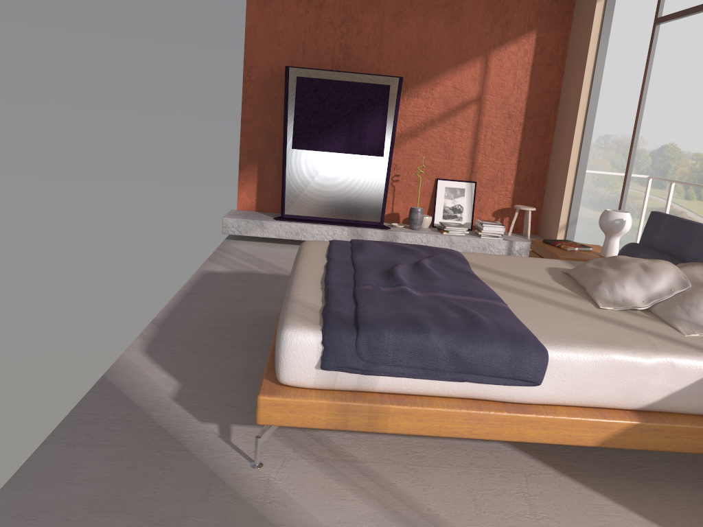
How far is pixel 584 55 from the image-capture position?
20.2ft

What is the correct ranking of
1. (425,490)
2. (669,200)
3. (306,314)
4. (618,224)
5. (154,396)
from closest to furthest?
(425,490), (306,314), (154,396), (618,224), (669,200)

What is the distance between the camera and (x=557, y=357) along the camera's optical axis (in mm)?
2419

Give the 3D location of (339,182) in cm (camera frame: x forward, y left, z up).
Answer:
(642, 13, 86)

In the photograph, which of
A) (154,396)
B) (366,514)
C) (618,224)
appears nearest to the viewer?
(366,514)

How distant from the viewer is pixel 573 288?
3.38m

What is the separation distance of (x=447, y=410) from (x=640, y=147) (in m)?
21.8

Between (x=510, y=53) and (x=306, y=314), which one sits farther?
(x=510, y=53)

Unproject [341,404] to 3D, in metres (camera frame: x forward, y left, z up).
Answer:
(2.36, 0.04, -0.55)

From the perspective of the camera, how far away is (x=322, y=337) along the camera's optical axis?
2371 millimetres

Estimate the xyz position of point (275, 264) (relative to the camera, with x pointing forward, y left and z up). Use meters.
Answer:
(5.69, 0.71, -0.01)

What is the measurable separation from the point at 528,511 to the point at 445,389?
537 millimetres

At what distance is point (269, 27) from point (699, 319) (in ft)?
17.2

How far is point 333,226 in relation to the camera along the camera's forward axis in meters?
6.41

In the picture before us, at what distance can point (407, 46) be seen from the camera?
656 centimetres

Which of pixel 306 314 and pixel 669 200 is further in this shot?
pixel 669 200

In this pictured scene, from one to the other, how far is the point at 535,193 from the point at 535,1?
6.75ft

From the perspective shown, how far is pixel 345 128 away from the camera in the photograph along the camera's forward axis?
6.33m

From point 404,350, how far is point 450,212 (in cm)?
475

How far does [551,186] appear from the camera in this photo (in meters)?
6.78

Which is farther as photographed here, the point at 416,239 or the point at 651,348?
the point at 416,239

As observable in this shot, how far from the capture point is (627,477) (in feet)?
8.46

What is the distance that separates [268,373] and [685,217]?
2178 cm
